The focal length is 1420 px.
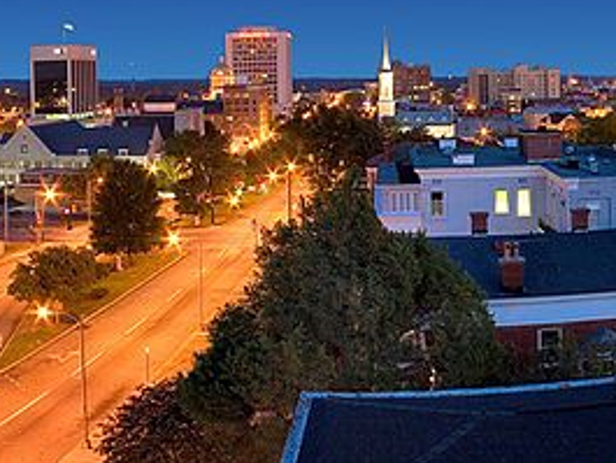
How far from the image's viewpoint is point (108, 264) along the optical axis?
2411 inches

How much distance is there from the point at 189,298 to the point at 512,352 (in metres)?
31.7

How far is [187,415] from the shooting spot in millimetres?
25642

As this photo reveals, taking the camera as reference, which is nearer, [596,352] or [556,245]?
[596,352]

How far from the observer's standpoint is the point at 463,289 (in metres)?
23.2

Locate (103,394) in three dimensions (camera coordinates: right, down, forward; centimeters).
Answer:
(-536, 432, 3864)

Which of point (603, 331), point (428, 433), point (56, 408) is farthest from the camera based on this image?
point (56, 408)

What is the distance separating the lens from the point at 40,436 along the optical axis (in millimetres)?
34887

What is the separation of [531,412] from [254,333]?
32.7 feet

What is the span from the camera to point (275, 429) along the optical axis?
2190 centimetres

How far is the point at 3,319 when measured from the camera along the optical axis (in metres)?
50.9

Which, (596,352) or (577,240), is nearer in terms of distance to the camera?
(596,352)

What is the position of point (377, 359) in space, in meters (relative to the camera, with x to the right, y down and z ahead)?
(1.06, 1.93, 21.52)

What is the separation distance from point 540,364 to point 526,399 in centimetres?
576

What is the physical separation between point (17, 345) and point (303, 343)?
84.1ft

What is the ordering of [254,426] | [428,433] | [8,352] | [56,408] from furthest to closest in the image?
1. [8,352]
2. [56,408]
3. [254,426]
4. [428,433]

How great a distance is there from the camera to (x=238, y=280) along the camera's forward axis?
5756 centimetres

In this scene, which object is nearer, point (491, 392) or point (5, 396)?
point (491, 392)

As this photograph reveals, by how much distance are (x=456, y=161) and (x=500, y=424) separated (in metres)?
32.5

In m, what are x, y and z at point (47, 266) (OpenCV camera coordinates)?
(-8.62, 1.17, 49.01)

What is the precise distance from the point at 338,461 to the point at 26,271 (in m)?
36.1

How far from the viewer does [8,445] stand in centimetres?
3414

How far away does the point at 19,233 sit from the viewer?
79.4 meters
